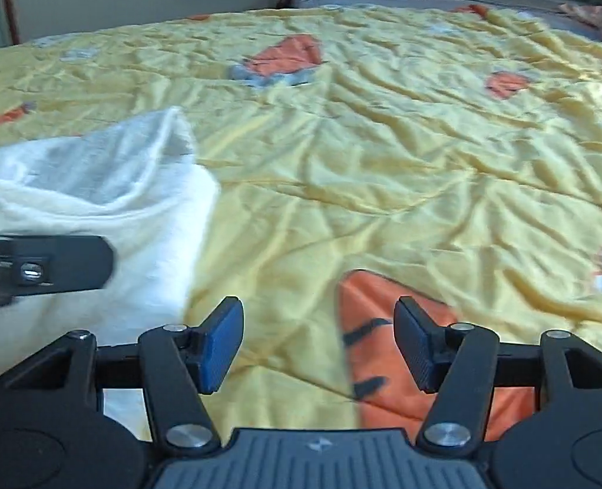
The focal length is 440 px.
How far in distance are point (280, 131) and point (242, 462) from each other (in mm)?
310

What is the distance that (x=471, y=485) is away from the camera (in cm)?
4.8

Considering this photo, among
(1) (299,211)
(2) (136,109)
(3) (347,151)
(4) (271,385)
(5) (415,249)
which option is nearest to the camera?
(4) (271,385)

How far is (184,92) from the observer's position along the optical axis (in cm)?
41.7

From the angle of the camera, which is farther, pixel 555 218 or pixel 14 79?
pixel 14 79

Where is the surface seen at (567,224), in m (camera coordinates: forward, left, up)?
(0.241, -0.167, 0.010)

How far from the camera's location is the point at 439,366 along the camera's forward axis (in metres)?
0.09

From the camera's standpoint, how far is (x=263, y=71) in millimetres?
448

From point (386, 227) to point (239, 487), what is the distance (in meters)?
0.21

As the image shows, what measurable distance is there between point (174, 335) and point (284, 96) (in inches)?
13.37

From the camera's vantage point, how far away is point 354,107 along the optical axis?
0.38 meters

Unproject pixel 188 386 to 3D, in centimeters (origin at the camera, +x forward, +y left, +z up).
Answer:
(7.3, 2.0, -2.5)

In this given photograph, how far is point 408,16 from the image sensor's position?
66.9 centimetres

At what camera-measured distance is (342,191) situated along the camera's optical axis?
10.70 inches

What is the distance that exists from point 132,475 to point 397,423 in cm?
12.6

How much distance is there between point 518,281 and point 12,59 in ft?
2.72

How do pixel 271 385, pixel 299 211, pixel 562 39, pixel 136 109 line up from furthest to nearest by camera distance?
pixel 562 39 → pixel 136 109 → pixel 299 211 → pixel 271 385

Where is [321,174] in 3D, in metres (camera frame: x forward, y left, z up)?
(0.292, -0.014, 0.046)

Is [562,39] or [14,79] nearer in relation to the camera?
[14,79]

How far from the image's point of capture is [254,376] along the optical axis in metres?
0.17

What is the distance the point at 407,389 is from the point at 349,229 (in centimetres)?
10.9

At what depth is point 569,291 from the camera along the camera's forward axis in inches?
7.87

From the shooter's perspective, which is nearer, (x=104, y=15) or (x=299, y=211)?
(x=299, y=211)
